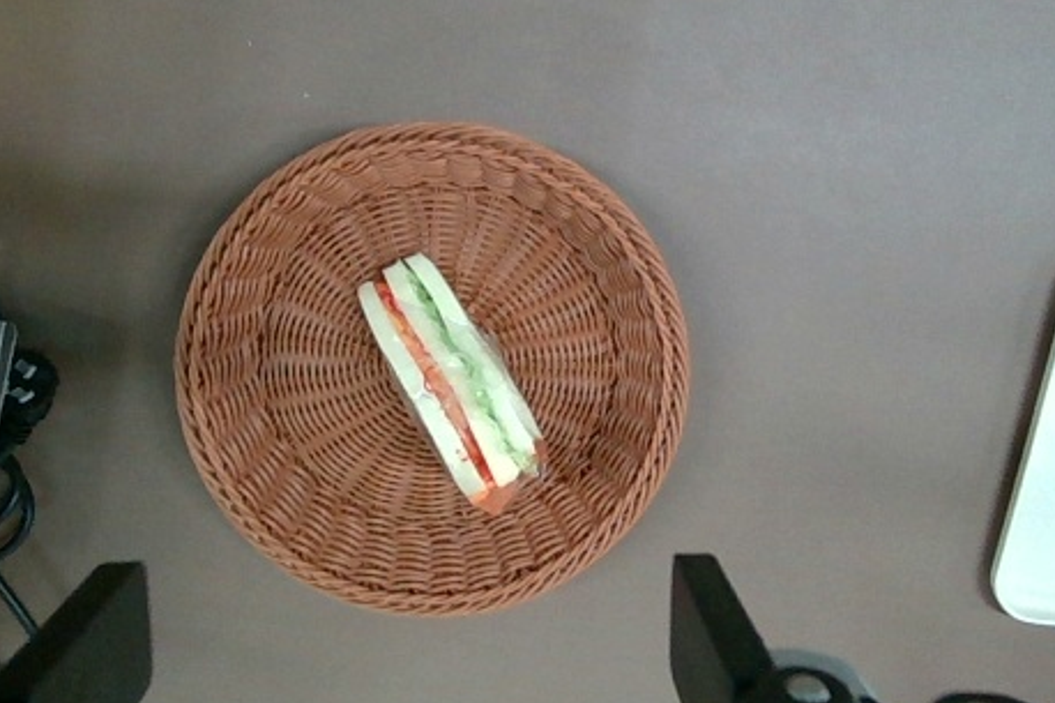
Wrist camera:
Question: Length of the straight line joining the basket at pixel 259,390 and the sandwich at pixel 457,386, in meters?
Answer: 0.147 meters

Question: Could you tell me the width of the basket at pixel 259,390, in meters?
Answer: 0.290 meters

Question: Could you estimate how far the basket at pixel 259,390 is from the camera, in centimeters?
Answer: 54.7 centimeters

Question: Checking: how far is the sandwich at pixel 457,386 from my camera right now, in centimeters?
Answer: 47.7 centimeters

